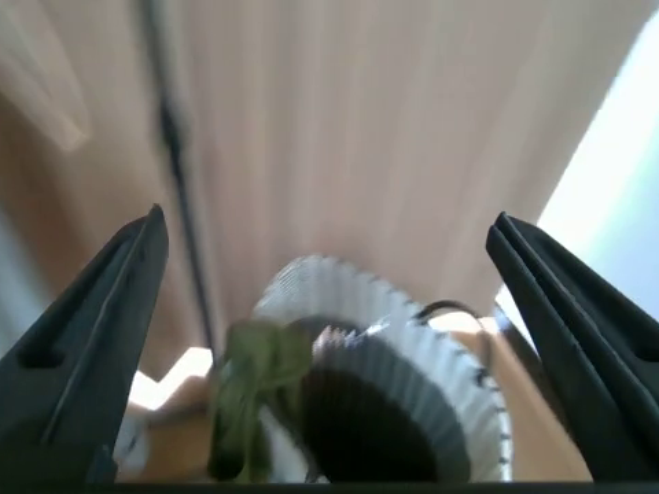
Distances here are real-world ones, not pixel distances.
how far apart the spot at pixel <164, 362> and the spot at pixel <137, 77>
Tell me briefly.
~696 mm
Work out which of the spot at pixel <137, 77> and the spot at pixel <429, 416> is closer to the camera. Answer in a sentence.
It looks like the spot at pixel <137, 77> is nearer.
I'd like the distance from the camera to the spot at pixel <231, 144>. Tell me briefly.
Around 697 mm.
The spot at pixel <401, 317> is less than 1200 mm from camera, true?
Yep
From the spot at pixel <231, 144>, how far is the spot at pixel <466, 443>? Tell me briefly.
About 605 mm apart.
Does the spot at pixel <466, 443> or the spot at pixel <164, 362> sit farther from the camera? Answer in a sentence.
That's the spot at pixel <164, 362>.
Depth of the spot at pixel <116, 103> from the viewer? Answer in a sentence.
The spot at pixel <116, 103> sits about 599 mm away.
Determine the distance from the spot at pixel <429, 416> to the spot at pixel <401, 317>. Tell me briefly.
approx 201 mm
